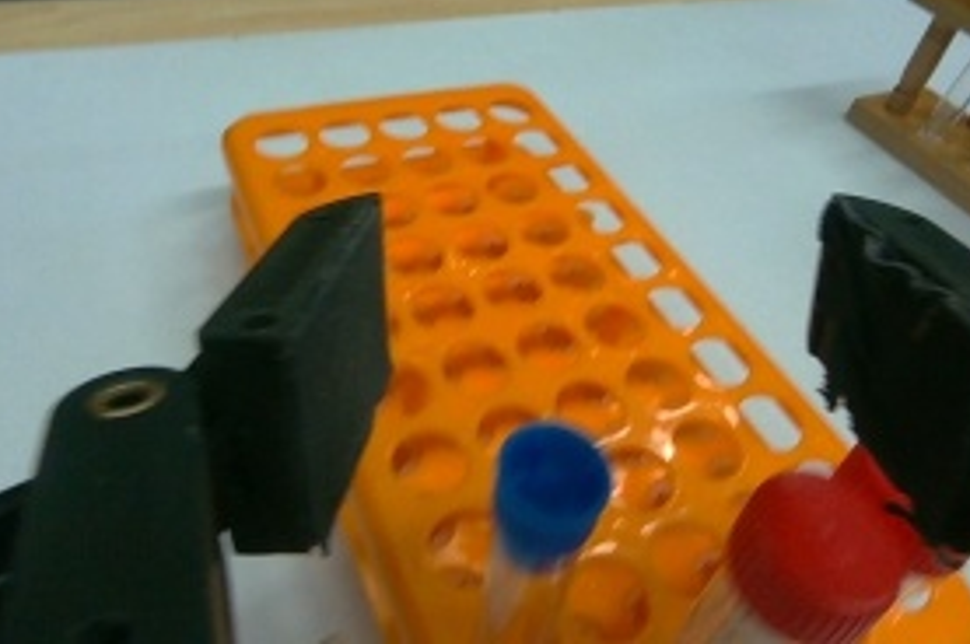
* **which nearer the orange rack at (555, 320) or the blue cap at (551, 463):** the blue cap
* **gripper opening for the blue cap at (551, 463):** 0.6 inches
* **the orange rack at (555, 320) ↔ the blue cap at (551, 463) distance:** 4.5 inches
